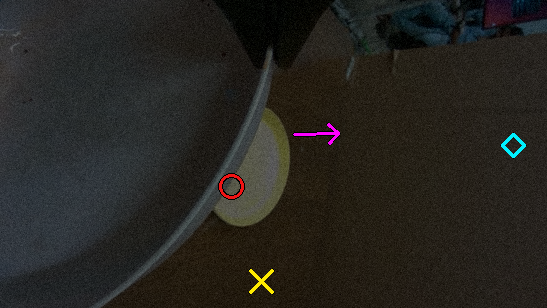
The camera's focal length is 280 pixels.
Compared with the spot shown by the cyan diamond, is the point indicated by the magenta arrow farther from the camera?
yep
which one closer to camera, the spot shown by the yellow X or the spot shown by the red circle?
the spot shown by the red circle
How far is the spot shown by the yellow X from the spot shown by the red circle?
20.9 centimetres
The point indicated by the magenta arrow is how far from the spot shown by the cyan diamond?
33.8 centimetres
